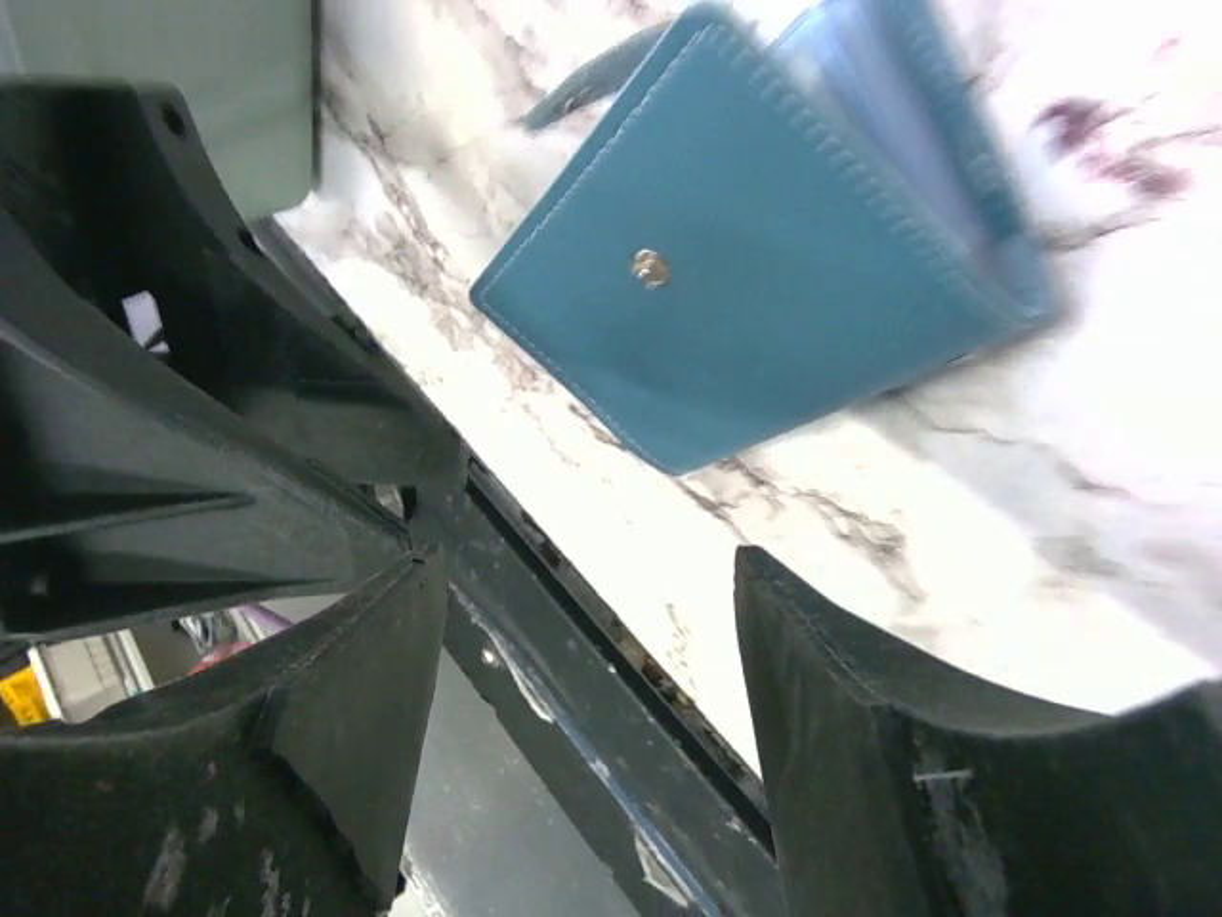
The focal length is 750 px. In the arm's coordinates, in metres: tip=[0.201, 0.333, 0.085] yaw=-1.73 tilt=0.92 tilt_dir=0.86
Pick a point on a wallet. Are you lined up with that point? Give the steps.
Wallet: pixel (787, 230)
Going straight down, the gripper lands at: (806, 455)
Offset right in the picture: about 0.017 m, after correcting for the viewing angle (in raw pixels, the point is left of the landing spot)
Offset up in the picture: about 0.062 m
Picture right, in the arm's axes = (cos(yaw), sin(yaw)) = (cos(-1.73), sin(-1.73)) = (-0.159, -0.987)
Picture up, in the arm's axes = (-sin(yaw), cos(yaw)) = (0.987, -0.159)
Move = offset right * picture right + offset up * picture up = 0.017 * (-0.159, -0.987) + 0.062 * (0.987, -0.159) = (0.058, -0.027) m
Target = tip + move = (0.201, 0.333) + (0.058, -0.027) = (0.259, 0.306) m
Length of the move = sqrt(0.058^2 + (-0.027)^2) = 0.064 m
Lined up (within 0.02 m)? 0.064 >= 0.02, so no
